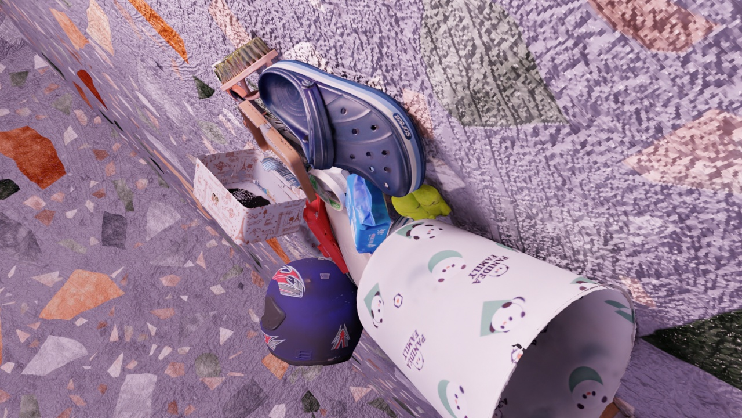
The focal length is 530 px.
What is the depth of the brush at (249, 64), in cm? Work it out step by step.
Opposite edges: (221, 89), (277, 51)
Physical size across the line of sight: about 9.6 cm
Size in pixels = sqrt((277 - 221)^2 + (89 - 51)^2) = 68 px
Distance from the camera = focal length * physical size / size in pixels = 530 * 9.6 / 68 = 74.8 cm
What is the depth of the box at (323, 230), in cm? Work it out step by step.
Opposite edges: (316, 196), (344, 273)
Physical size across the line of sight: about 16.3 cm
Size in pixels = sqrt((344 - 316)^2 + (273 - 196)^2) = 82 px
Distance from the camera = focal length * physical size / size in pixels = 530 * 16.3 / 82 = 105.4 cm
